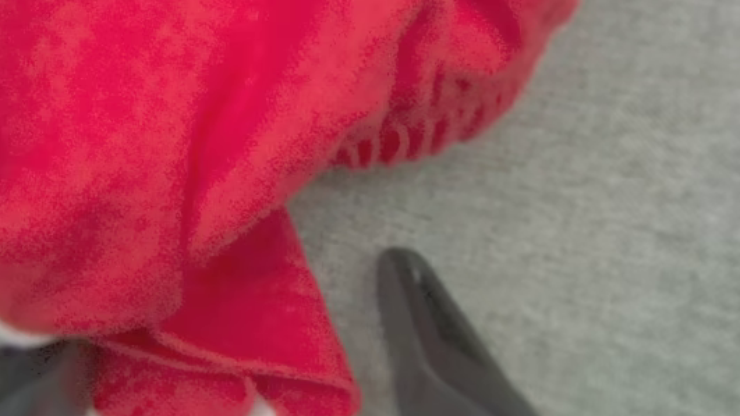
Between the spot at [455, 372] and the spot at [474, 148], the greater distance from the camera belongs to the spot at [474, 148].
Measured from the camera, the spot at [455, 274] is 9 cm away.
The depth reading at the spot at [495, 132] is 10 cm.
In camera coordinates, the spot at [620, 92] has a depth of 11 cm.
